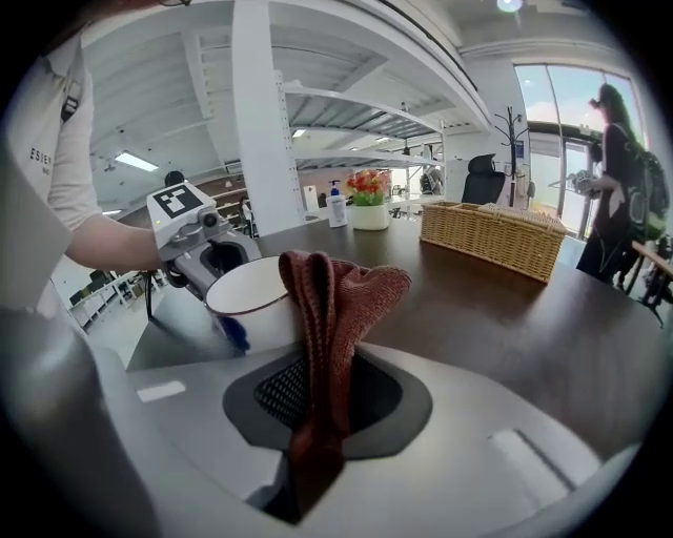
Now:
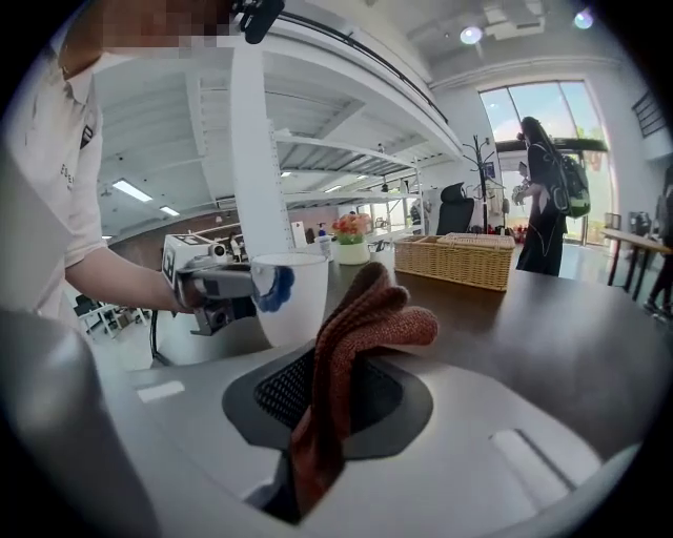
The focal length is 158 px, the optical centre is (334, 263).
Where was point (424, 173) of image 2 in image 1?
[449, 142]
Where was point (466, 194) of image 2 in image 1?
[496, 168]
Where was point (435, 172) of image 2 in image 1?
[461, 143]
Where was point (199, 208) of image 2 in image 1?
[207, 174]
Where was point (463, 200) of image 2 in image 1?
[493, 173]
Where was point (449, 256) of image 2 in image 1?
[491, 230]
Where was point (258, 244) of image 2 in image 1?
[264, 208]
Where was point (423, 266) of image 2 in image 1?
[457, 238]
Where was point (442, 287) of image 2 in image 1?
[478, 267]
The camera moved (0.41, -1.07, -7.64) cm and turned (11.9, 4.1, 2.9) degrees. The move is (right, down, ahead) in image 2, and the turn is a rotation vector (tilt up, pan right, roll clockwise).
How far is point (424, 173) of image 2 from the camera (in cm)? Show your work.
In image 1: (449, 142)
Lens distortion: too large to triangulate
Estimated depth ≈ 512.3 cm
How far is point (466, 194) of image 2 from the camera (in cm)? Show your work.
In image 1: (496, 168)
Lens distortion: too large to triangulate
Estimated depth ≈ 108.9 cm
